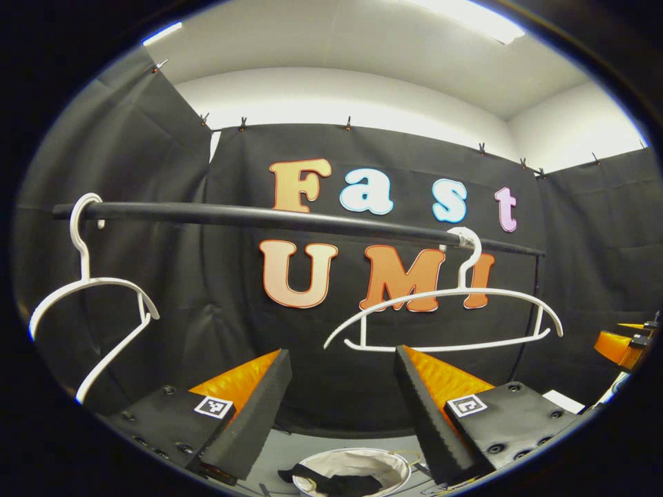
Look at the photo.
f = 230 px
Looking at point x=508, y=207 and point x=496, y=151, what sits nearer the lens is point x=508, y=207.
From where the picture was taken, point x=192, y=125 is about 76.3 centimetres away.
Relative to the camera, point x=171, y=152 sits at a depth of 65.6 centimetres.
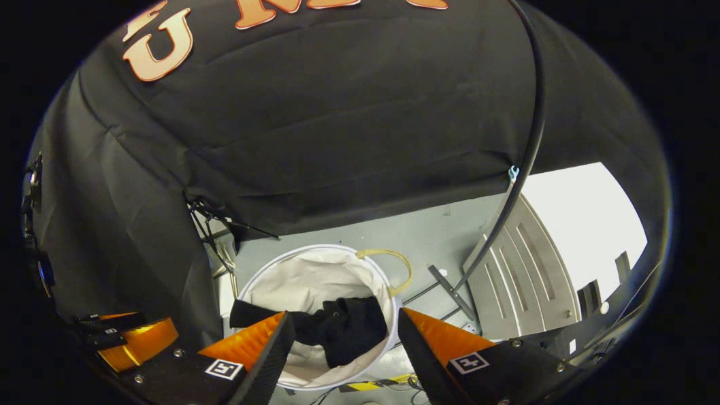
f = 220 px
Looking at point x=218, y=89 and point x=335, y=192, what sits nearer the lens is point x=218, y=89.
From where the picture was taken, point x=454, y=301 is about 78.9 centimetres away.
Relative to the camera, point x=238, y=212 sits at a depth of 93.6 centimetres.
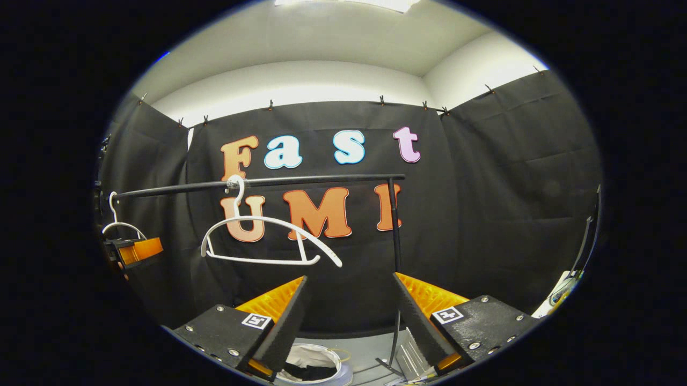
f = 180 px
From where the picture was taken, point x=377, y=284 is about 101.0 centimetres away.
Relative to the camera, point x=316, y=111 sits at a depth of 115.5 centimetres.
